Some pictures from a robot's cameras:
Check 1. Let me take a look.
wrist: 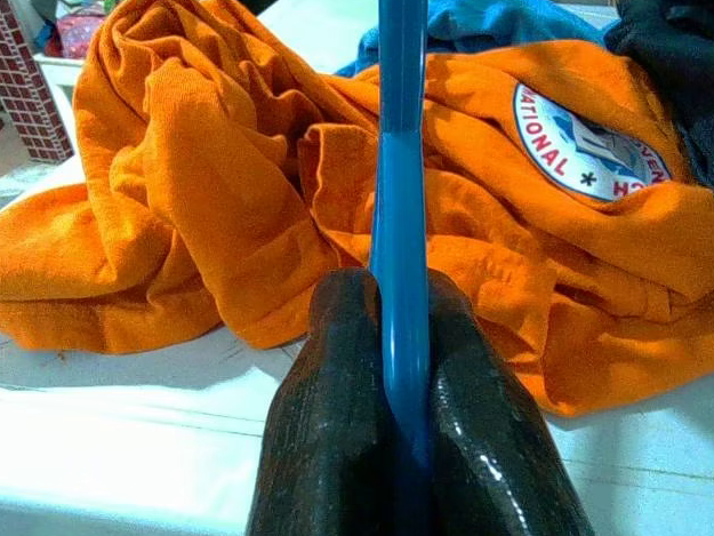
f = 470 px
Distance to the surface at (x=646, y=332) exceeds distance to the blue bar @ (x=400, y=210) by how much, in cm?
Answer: 7.5cm
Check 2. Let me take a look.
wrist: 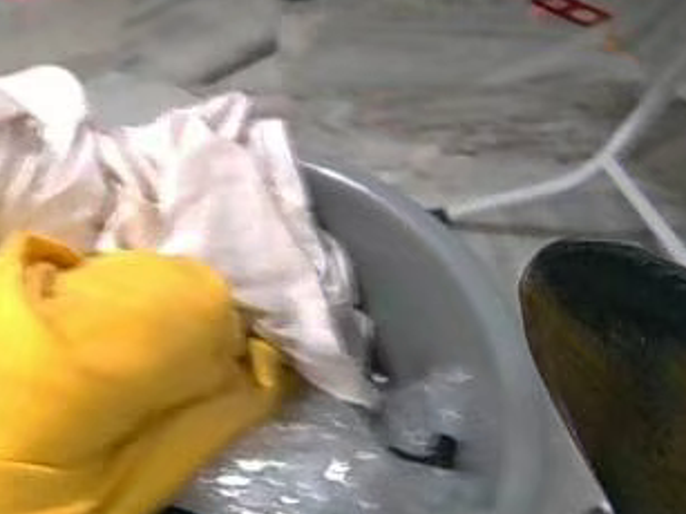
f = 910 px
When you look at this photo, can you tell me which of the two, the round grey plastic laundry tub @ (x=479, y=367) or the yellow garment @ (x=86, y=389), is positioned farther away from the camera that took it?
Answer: the round grey plastic laundry tub
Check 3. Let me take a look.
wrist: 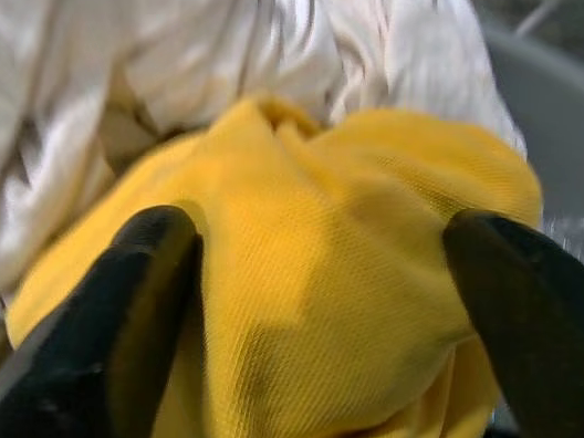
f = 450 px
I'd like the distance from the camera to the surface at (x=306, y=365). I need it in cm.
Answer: 7.7cm
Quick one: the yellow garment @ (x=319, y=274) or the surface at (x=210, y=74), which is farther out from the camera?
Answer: the surface at (x=210, y=74)
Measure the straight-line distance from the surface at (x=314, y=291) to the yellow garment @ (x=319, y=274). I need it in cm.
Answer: 0.3cm
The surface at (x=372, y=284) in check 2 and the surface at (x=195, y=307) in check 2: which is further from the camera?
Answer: the surface at (x=372, y=284) in check 2
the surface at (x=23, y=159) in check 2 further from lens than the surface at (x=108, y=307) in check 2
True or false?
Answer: true
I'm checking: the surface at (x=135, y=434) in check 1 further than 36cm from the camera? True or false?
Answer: false
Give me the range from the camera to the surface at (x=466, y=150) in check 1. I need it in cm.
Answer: 17.4cm
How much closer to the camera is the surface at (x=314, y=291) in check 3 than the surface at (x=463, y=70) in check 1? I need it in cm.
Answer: 11.9cm
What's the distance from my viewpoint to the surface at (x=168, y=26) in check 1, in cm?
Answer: 17.8cm
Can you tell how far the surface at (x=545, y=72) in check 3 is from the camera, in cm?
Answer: 24.4cm
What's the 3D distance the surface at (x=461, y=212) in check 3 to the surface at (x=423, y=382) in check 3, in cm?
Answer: 3.9cm
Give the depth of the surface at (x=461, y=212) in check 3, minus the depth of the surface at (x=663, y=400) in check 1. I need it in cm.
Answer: -4.8cm
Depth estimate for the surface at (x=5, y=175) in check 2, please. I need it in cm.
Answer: 37.2cm
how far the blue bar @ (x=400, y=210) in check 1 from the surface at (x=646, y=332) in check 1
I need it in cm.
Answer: 12.1cm
